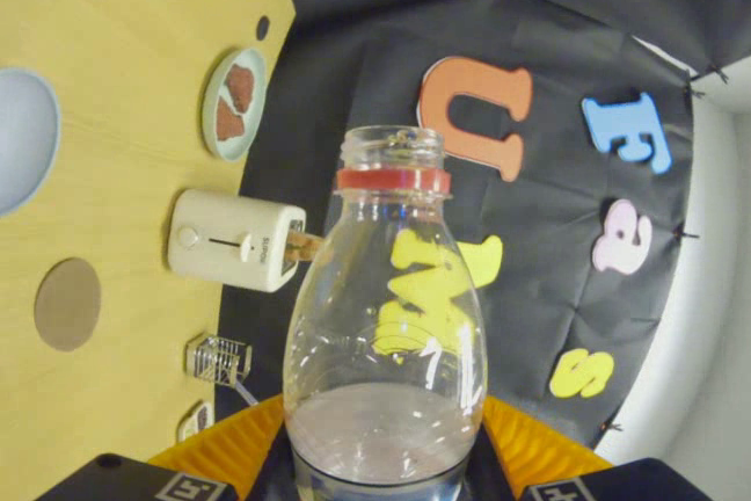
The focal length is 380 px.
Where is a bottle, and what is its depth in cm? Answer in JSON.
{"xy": [384, 354], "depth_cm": 9.2}
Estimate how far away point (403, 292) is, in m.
0.095
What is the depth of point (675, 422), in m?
1.259
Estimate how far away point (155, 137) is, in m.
0.413
